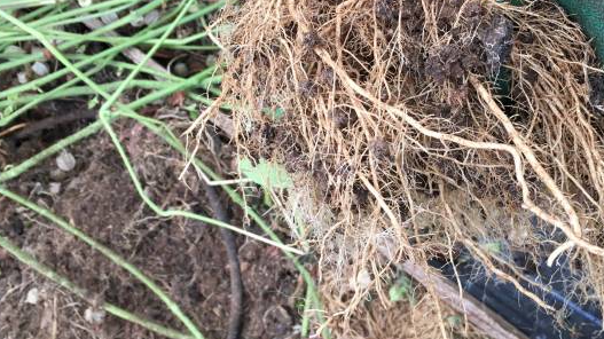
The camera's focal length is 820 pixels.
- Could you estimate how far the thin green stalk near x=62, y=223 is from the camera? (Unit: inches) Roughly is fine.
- 25 inches.
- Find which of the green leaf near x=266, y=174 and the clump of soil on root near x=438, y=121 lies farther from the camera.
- The green leaf.
